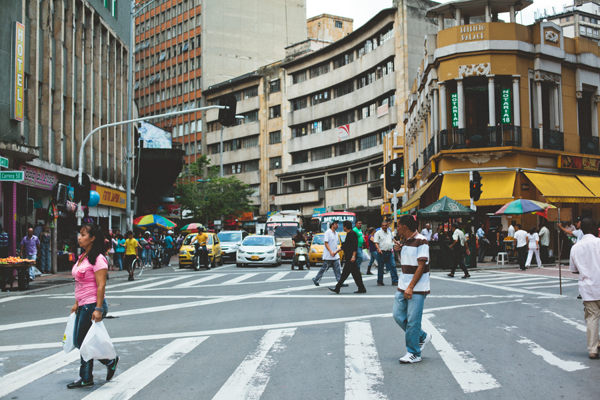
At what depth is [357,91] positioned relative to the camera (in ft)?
201

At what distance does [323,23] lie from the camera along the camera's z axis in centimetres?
7944

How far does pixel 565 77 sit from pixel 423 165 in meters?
9.17

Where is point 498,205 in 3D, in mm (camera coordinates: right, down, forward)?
(9560, 273, 29406)

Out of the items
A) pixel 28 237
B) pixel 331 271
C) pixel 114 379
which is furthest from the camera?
pixel 331 271

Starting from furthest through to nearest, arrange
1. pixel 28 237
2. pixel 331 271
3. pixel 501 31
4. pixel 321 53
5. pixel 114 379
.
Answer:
pixel 321 53
pixel 501 31
pixel 331 271
pixel 28 237
pixel 114 379

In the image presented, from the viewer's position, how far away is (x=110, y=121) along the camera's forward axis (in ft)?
122

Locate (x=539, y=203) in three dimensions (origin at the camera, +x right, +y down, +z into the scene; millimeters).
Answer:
(10143, 127, 25891)

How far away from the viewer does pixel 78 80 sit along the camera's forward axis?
3081 cm

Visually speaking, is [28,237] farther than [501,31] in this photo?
No

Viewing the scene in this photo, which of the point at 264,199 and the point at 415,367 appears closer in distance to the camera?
the point at 415,367

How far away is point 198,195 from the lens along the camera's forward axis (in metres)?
60.9

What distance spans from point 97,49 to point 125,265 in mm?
17483

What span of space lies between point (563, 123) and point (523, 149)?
401 centimetres

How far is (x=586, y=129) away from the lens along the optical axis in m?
33.5

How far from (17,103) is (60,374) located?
17960mm

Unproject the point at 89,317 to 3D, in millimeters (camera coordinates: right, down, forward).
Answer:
(-2098, 1170, 6066)

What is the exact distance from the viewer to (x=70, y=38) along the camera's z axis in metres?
29.1

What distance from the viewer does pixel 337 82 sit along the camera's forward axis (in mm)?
64500

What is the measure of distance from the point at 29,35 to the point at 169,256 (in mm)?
12572

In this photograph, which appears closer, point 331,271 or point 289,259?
point 331,271

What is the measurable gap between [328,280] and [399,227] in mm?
12377

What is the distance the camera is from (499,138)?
97.5 ft
